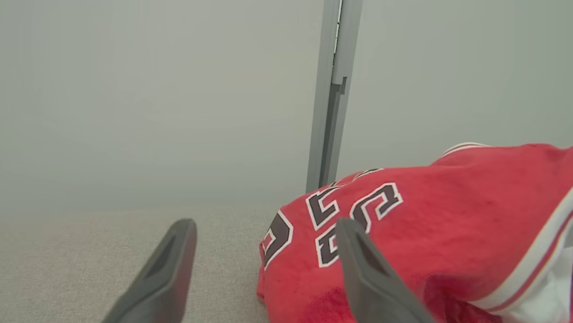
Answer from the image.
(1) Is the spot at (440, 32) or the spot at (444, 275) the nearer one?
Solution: spot at (444, 275)
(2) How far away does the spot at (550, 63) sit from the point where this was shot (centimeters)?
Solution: 80.8
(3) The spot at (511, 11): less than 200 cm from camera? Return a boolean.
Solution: True
